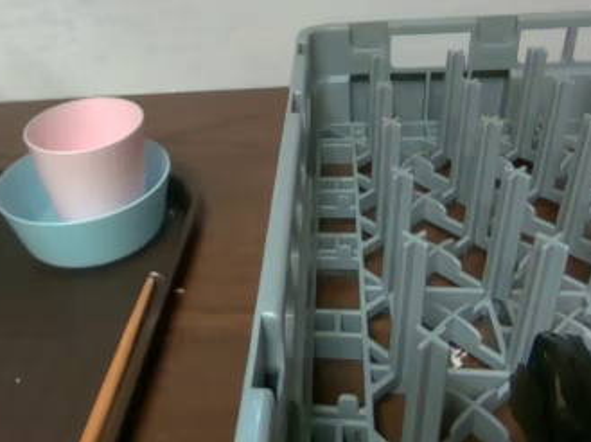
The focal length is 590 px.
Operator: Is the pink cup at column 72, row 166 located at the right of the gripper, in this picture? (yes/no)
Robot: No.
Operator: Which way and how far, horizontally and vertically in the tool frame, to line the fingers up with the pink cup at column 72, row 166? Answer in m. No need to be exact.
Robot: The sideways and vertical offset from the gripper's axis to the pink cup at column 72, row 166 is 0.09 metres to the left and 0.07 metres down.
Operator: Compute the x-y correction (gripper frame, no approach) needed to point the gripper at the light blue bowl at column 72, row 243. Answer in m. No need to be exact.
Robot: In the end effector's frame, pointing the fingers straight at the light blue bowl at column 72, row 243 calls for a shift of 0.10 metres to the left and 0.12 metres down.
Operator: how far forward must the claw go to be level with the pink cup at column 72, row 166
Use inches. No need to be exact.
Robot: I'd say 10 inches.
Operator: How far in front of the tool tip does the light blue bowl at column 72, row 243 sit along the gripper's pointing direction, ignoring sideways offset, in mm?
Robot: Around 237 millimetres forward.
